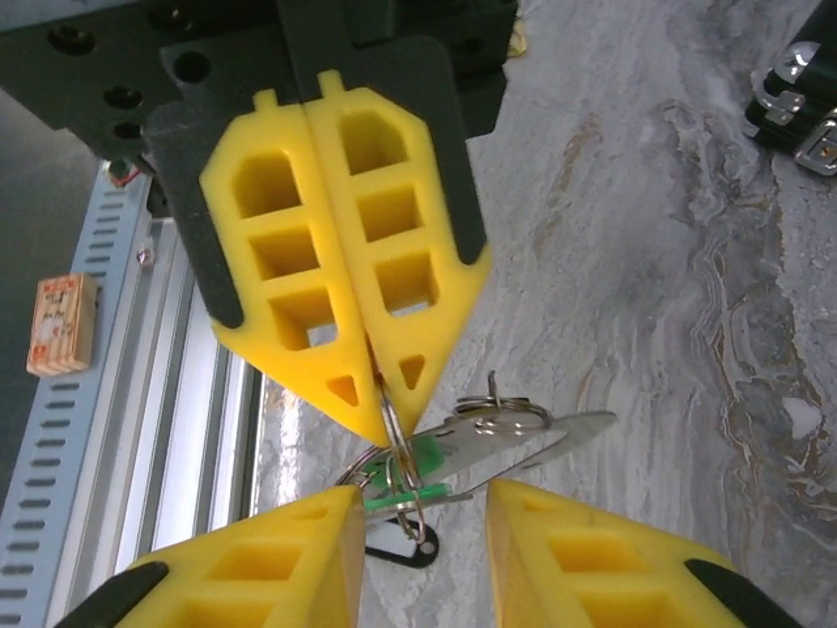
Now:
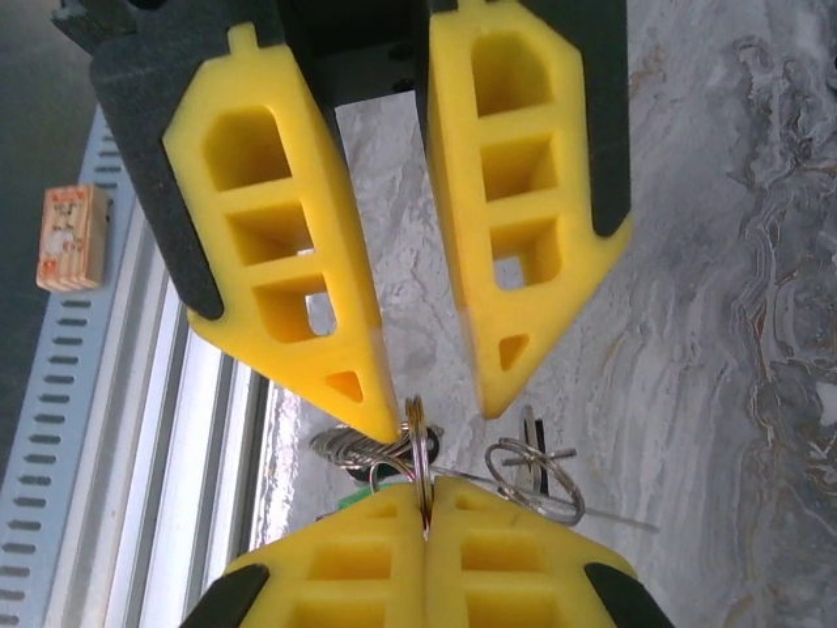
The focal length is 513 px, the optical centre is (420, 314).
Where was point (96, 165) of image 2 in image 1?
[86, 256]
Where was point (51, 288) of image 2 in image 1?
[41, 373]
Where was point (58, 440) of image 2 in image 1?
[42, 525]
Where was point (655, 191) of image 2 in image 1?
[606, 236]
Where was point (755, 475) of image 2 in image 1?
[738, 495]
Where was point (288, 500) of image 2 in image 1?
hidden
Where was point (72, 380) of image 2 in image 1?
[59, 462]
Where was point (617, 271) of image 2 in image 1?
[580, 311]
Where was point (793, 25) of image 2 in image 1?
[705, 88]
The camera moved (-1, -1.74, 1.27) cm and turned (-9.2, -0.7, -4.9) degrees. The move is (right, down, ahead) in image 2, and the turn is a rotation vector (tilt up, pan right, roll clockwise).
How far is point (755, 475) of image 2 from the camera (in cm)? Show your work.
Same point in image 1: (738, 495)
Lens distortion: small
Corrected for the turn = (738, 495) rotated by (9.2, 0.7, 4.9) degrees = (719, 433)
Parallax in y = 433 - 475 = -42 px
Pixels from centre = 433 - 314 = 119 px
Depth = (focal length * move down - pixels from centre * move ahead) / parallax = (513 * (-1.74) - 119 * 1.27) / (-42) = (-892.62 - 151.13) / (-42) = -1043.75 / (-42) = 24.9 cm
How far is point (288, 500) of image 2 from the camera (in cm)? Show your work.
Same point in image 1: hidden, so can't triangulate
Estimated depth: about 26.0 cm
